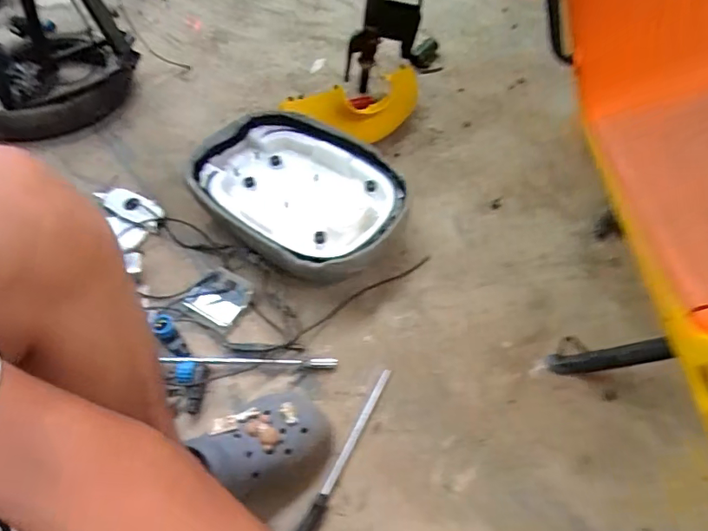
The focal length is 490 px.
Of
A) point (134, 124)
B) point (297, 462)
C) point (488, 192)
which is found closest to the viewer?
point (297, 462)

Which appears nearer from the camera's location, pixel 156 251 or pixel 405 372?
pixel 405 372

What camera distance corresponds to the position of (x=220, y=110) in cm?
110.2

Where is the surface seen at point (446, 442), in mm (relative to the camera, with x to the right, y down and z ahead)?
(119, 228, 631)

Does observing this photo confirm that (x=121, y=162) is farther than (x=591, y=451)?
Yes

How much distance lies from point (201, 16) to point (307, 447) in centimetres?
108.3

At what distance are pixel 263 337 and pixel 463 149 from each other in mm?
543

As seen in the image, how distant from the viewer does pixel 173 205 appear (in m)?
0.848

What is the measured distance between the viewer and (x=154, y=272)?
806 mm

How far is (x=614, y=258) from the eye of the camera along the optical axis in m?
0.820

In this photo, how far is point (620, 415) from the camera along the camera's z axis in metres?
0.655

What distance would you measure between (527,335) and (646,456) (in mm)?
210

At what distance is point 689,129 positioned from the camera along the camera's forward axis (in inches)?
23.78

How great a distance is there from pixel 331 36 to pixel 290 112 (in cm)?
45.1

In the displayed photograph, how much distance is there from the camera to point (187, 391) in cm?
66.4

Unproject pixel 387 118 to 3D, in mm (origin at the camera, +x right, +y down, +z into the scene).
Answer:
(64, -286, 952)

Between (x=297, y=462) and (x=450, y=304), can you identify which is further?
(x=450, y=304)

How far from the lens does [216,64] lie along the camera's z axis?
108.0cm

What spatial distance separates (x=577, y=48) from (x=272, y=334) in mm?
605

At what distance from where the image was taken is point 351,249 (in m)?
0.744

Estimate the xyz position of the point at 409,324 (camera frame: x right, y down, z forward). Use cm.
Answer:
(8.4, 8.8, 73.8)

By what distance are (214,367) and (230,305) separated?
10.5 centimetres

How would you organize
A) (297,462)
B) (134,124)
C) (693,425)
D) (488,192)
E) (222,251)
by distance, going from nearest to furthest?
(297,462)
(693,425)
(222,251)
(488,192)
(134,124)
